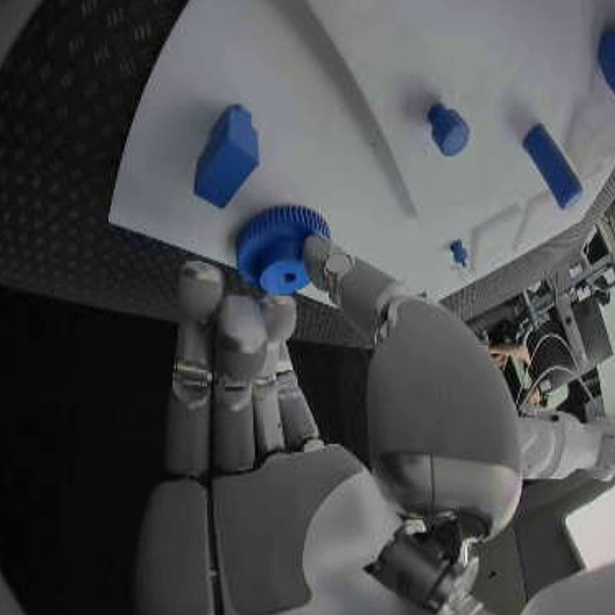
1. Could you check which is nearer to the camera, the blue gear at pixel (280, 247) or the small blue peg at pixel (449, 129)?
the small blue peg
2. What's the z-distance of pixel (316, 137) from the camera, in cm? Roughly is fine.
roughly 9cm
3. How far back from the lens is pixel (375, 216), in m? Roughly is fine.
roughly 0.13m
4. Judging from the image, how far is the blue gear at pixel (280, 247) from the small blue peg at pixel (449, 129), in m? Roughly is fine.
roughly 0.09m
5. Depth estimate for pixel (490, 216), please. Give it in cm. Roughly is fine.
roughly 15cm
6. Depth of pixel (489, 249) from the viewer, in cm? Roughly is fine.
roughly 19cm
